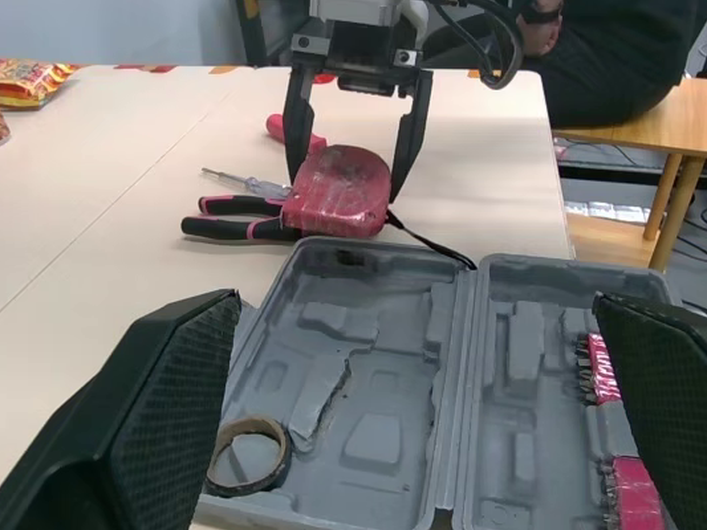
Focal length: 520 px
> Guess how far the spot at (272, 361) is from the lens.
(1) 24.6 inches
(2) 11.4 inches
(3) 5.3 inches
2
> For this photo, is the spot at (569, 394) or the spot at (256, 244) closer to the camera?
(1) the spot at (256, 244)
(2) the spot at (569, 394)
2
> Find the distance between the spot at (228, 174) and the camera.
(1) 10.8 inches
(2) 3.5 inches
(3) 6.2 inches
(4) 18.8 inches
4
